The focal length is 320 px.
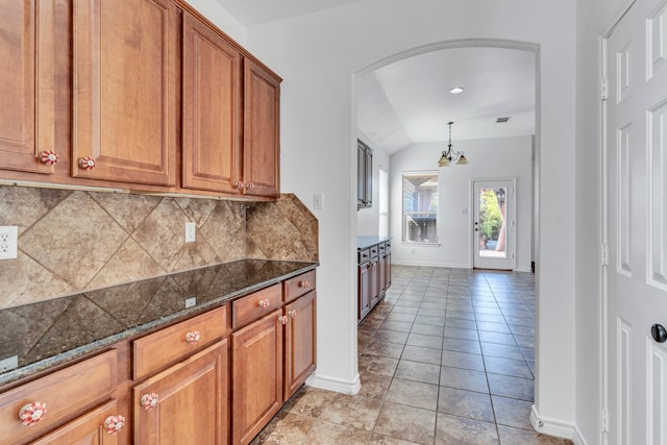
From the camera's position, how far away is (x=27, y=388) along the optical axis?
2.61 ft

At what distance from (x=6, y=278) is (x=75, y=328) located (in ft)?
1.53

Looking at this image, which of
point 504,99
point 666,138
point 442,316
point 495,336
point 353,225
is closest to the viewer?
point 666,138

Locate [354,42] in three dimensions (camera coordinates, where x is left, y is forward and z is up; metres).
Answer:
(-0.15, 2.26, 1.26)

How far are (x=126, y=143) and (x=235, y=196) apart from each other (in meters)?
0.72

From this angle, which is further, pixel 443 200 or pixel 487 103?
pixel 443 200

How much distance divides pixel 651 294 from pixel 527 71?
3533 millimetres

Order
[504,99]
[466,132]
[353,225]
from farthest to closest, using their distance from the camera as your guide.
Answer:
[466,132], [504,99], [353,225]

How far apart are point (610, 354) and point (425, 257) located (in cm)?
625

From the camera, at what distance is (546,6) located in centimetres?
186

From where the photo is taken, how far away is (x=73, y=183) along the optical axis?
1161 mm

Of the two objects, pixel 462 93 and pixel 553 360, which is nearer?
pixel 553 360

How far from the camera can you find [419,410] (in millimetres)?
2100

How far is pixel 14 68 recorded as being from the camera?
991 mm

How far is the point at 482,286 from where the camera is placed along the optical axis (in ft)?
18.4

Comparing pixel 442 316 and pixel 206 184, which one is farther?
pixel 442 316

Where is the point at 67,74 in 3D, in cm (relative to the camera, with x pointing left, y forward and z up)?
(93, 112, 52)

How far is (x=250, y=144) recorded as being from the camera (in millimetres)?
2082

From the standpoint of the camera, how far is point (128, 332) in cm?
103

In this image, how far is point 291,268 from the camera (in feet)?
7.02

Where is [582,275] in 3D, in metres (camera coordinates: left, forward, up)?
(-1.35, 1.75, -0.29)

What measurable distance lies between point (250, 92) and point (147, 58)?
0.72 m

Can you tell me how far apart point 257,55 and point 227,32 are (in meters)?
0.26
